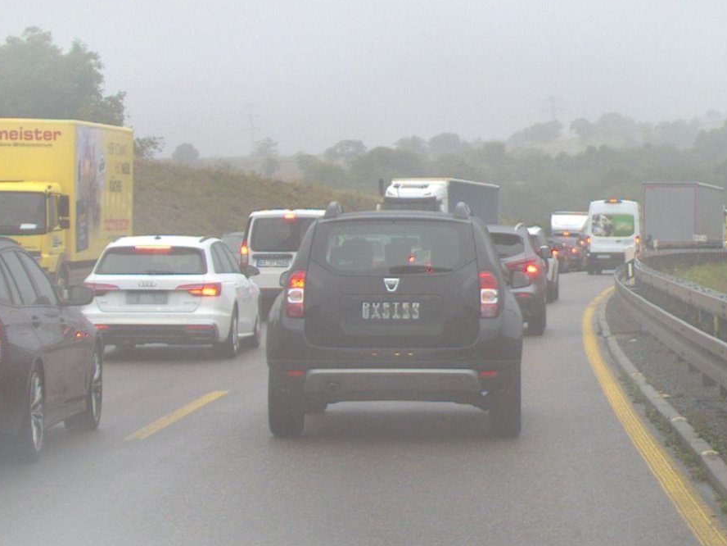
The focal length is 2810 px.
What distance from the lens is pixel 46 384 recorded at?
55.0 feet

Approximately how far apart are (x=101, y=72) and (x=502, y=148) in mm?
3694

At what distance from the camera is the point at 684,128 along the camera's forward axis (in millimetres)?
15958

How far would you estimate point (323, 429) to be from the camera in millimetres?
19417

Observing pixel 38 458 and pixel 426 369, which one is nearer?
pixel 38 458

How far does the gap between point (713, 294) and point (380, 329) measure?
344 centimetres

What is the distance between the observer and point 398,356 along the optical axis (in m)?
18.9

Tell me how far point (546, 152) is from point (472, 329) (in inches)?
126

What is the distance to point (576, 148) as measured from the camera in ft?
62.2

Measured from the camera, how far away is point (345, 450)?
62.2 feet

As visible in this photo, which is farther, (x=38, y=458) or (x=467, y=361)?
(x=467, y=361)

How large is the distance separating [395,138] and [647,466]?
12.8 ft

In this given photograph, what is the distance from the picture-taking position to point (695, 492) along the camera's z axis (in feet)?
52.6

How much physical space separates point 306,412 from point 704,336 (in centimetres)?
392

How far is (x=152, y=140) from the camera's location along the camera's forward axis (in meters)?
16.2

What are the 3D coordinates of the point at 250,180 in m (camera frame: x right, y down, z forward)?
(-0.76, -0.62, 18.96)

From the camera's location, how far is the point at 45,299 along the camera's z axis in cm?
1630

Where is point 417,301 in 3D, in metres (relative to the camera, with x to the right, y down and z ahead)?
(0.37, 0.19, 19.03)

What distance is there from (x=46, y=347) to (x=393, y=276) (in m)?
3.48

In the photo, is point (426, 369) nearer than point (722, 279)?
No

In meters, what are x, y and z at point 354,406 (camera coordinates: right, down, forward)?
(-0.07, 0.90, 19.18)
